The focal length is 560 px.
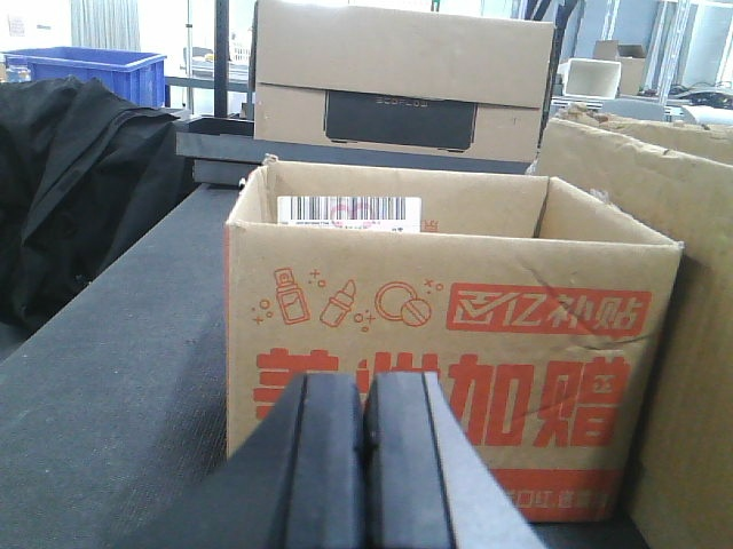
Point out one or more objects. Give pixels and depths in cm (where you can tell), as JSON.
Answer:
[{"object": "dark panel", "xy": [400, 121], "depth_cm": 88.8}, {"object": "blue bin", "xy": [97, 70]}]

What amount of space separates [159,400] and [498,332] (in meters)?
0.24

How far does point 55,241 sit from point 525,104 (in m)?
0.81

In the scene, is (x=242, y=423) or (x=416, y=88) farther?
(x=416, y=88)

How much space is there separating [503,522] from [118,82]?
1.45 m

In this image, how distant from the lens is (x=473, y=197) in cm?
40.9

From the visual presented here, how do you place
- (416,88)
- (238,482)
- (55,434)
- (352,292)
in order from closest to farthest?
1. (238,482)
2. (352,292)
3. (55,434)
4. (416,88)

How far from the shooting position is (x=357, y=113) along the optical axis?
88.2 centimetres

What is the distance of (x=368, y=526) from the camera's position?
70mm

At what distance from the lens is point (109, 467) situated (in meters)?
0.32

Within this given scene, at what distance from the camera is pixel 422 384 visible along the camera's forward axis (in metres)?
0.10

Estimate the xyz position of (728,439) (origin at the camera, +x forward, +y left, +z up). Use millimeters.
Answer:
(240, -159, -81)

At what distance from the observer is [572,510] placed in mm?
304

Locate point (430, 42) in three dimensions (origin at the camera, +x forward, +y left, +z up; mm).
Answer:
(846, -114, 308)

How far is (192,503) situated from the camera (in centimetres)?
6.9

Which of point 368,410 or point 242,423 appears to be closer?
point 368,410

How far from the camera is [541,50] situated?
864mm

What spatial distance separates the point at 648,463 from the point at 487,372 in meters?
0.10
